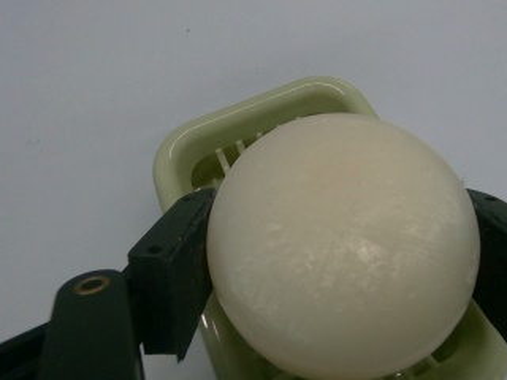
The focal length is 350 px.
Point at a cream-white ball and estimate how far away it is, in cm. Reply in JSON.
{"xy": [343, 241], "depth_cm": 6.9}
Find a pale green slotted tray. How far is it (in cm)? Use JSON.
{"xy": [205, 144], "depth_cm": 13.2}
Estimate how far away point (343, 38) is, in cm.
18.7
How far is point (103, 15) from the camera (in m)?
0.20
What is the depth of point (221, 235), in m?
0.08
